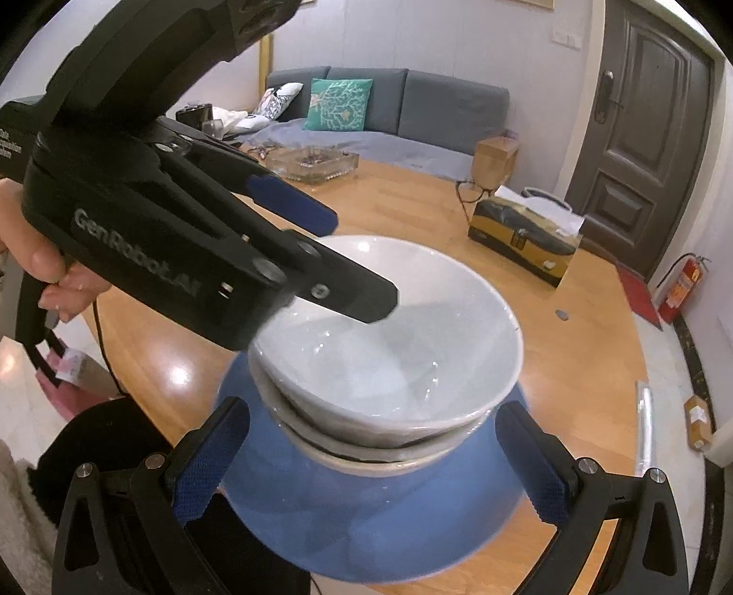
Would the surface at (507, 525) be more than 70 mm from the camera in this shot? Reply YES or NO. YES.
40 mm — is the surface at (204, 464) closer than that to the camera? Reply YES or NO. NO.
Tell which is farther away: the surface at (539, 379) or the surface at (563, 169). The surface at (563, 169), by depth.
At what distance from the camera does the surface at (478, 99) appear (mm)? 1217 mm, roughly.
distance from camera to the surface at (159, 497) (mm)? Its depth is about 47 mm.
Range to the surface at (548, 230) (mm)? Depth: 334 mm.
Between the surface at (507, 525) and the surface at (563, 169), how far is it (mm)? About 1766 mm apart.
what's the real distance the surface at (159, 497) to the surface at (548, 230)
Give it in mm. They're about 436 mm apart.
